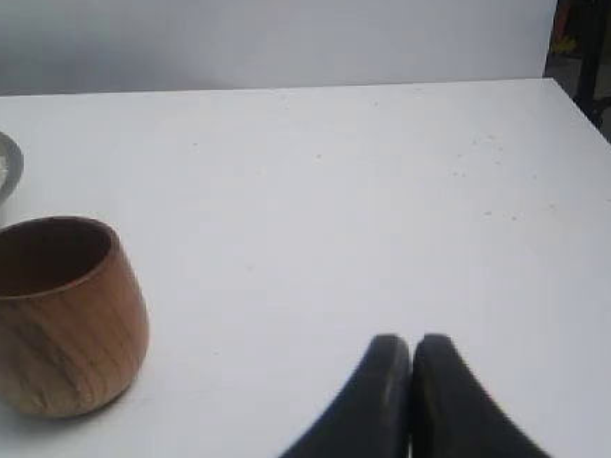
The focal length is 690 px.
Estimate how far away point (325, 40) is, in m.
0.68
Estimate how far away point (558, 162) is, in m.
0.57
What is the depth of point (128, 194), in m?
0.51
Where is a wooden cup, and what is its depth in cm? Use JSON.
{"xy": [52, 315], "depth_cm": 29.1}
